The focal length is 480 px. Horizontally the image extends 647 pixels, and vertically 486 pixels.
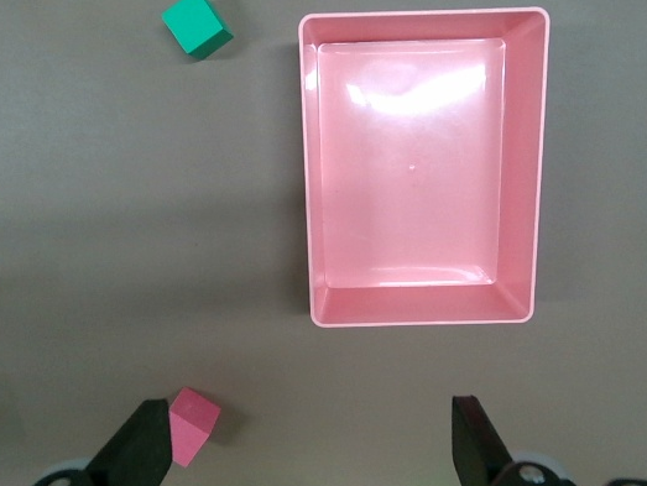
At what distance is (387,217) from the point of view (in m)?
0.593

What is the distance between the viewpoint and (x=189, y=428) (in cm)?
60.6

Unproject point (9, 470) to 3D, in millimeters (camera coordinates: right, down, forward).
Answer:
(-450, 326, 709)

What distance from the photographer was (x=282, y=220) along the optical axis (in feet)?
1.968

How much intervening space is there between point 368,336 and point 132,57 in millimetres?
448

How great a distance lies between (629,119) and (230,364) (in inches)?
23.07

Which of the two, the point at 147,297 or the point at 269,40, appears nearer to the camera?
the point at 269,40

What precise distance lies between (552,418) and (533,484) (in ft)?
2.089

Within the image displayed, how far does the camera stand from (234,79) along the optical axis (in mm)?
562

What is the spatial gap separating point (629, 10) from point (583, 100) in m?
0.108

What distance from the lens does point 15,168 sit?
1.976 ft

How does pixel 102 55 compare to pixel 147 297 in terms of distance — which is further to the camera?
pixel 147 297

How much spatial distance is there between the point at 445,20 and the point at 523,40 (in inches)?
3.63

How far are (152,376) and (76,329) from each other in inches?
4.67

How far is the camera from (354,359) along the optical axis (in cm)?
64.0

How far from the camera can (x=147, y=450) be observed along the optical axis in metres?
0.136

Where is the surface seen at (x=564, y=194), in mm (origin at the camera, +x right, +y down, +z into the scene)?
(296, -59, 572)

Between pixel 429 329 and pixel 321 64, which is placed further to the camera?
pixel 429 329

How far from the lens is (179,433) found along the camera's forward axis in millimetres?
607

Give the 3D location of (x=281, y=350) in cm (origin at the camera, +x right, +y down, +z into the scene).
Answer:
(-5.5, 14.2, 64.2)

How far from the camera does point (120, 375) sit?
0.664 meters
